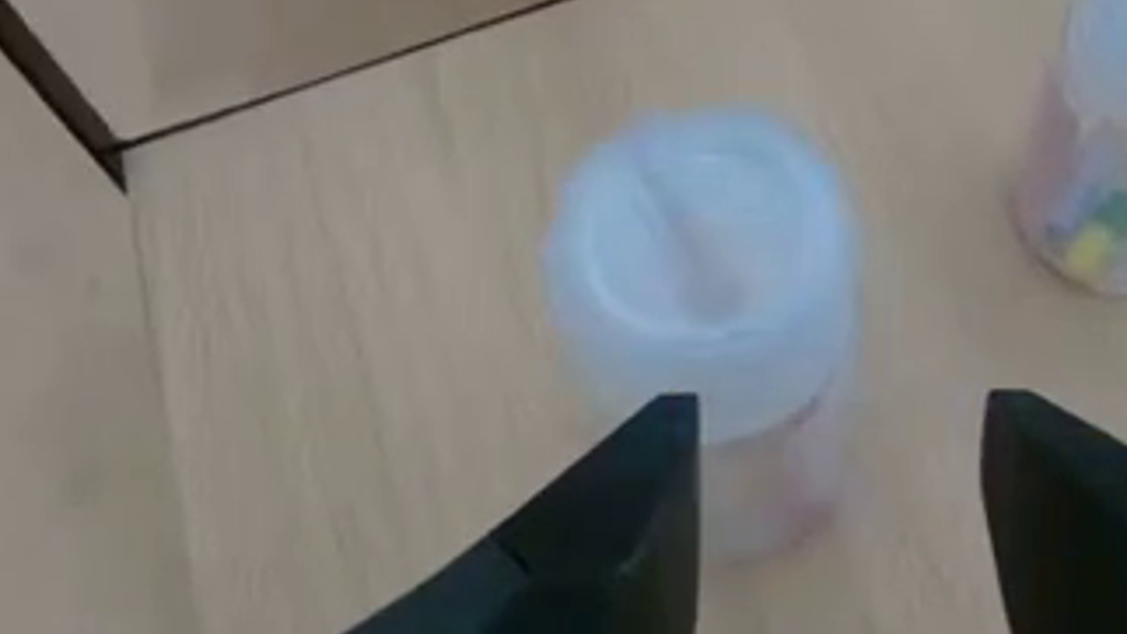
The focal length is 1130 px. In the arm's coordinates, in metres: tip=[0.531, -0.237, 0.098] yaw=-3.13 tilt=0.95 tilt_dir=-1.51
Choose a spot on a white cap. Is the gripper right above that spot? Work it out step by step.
White cap: at (705, 229)
Spot straight below the gripper: (834, 587)
Gap right in the image ≈ -0.013 m
Gap up in the image ≈ 0.021 m
Image right, in the arm's axes = (cos(yaw), sin(yaw)) = (cos(-3.13), sin(-3.13)) = (-1.000, -0.012)
Image up, in the arm's axes = (-sin(yaw), cos(yaw)) = (0.012, -1.000)
Move = gap right × image right + gap up × image up = -0.013 × (-1.000, -0.012) + 0.021 × (0.012, -1.000) = (0.013, -0.021) m
Target = tip + move = (0.531, -0.237) + (0.013, -0.021) = (0.544, -0.258) m
Distance to move = √(0.013² + (-0.021)²) = 0.025 m
Lined up (within 0.02 m)? 0.025 ≥ 0.02, so no
